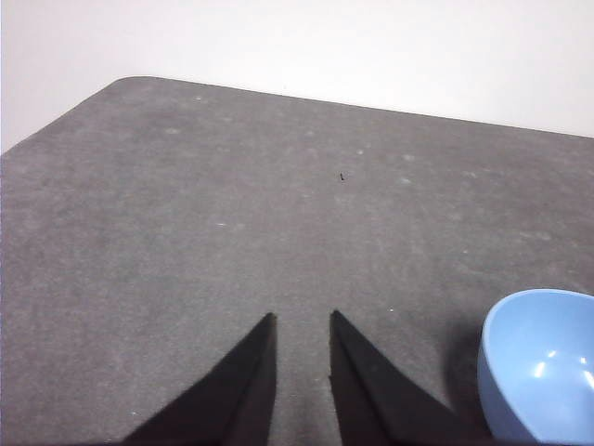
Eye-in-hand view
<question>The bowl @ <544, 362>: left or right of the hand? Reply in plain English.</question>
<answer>To line up with the bowl @ <544, 362>, the gripper must shift right.</answer>
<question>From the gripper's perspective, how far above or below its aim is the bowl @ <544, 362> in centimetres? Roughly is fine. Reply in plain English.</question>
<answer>The up/down offset of the bowl @ <544, 362> from the tool axis, in the gripper's own frame, is 10 cm down.</answer>
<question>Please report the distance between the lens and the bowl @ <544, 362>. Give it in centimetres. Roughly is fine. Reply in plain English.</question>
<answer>The photo places the bowl @ <544, 362> at a depth of 26 cm.</answer>
